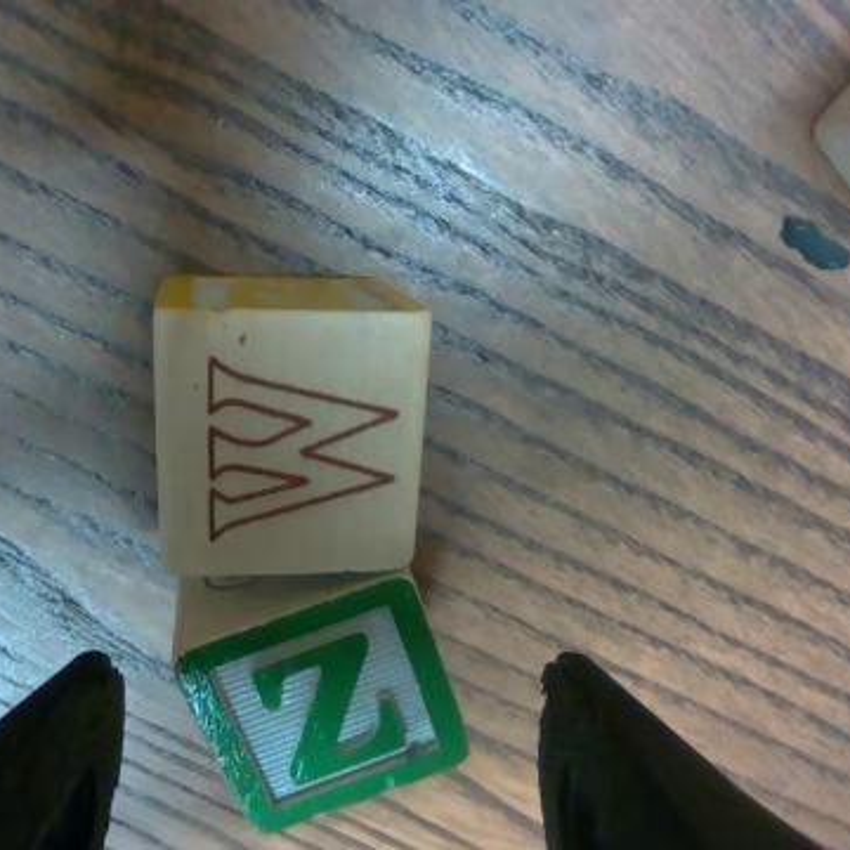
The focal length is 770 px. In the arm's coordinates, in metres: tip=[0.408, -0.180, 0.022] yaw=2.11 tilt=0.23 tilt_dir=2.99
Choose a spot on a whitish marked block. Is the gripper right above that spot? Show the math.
Whitish marked block: pixel (310, 669)
Spot straight below the gripper: (313, 697)
Gap right in the picture ≈ -0.001 m
Gap up in the picture ≈ 0.005 m
Picture right, in the arm's axes = (cos(yaw), sin(yaw)) = (cos(2.11), sin(2.11)) = (-0.513, 0.858)
Picture up, in the arm's axes = (-sin(yaw), cos(yaw)) = (-0.858, -0.513)
Move = gap right × picture right + gap up × picture up = -0.001 × (-0.513, 0.858) + 0.005 × (-0.858, -0.513) = (-0.004, -0.003) m
Goal = tip + move = (0.408, -0.180) + (-0.004, -0.003) = (0.404, -0.183) m
Distance to move = √((-0.004)² + (-0.003)²) = 0.005 m
Lined up (within 0.02 m)? 0.005 < 0.02, so yes
